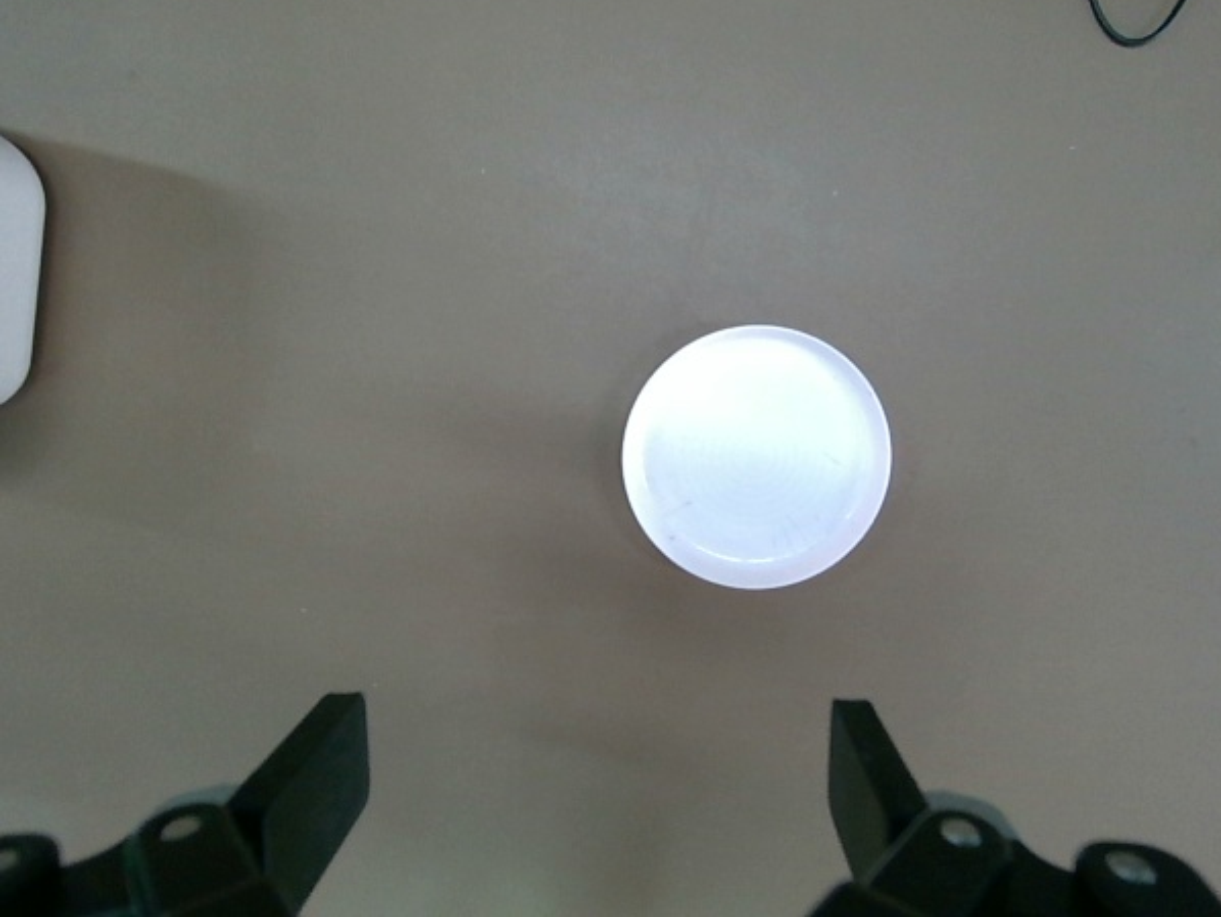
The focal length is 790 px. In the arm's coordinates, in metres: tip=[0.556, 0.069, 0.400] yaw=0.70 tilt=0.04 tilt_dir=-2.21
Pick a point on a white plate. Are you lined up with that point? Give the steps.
White plate: at (756, 446)
Where the gripper would land: (661, 444)
Offset right in the image ≈ 0.068 m
Offset up in the image ≈ -0.002 m
Image right, in the arm's axes = (cos(yaw), sin(yaw)) = (cos(0.70), sin(0.70)) = (0.765, 0.644)
Image up, in the arm's axes = (-sin(yaw), cos(yaw)) = (-0.644, 0.765)
Move = offset right × image right + offset up × image up = 0.068 × (0.765, 0.644) + (-0.002) × (-0.644, 0.765) = (0.053, 0.042) m
New position = tip + move = (0.556, 0.069) + (0.053, 0.042) = (0.609, 0.111) m
Length of the move = √(0.053² + 0.042²) = 0.068 m
Lined up (within 0.02 m)? 0.068 ≥ 0.02, so no
